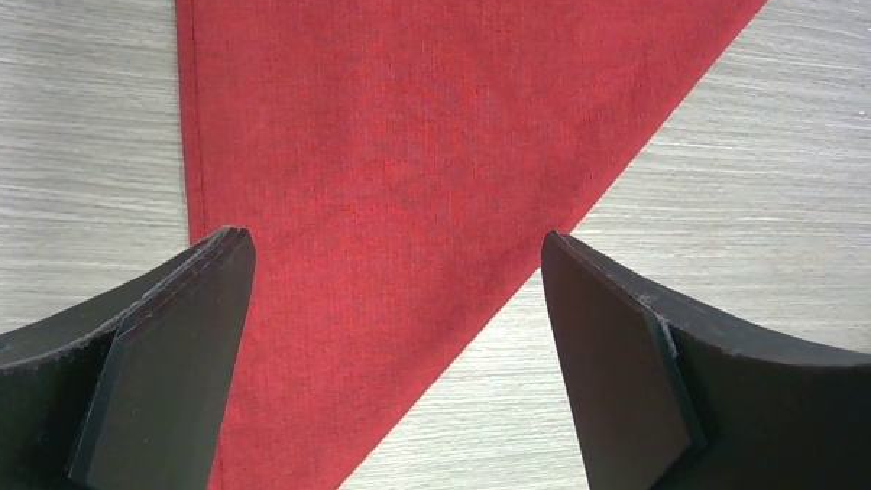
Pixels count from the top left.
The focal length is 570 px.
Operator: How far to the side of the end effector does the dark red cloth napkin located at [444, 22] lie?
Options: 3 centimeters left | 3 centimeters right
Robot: 3 centimeters right
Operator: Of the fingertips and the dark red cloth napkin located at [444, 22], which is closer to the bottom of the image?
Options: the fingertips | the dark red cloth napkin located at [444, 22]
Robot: the fingertips
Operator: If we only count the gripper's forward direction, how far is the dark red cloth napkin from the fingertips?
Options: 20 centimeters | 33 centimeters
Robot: 20 centimeters
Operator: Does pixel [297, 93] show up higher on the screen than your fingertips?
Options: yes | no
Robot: yes
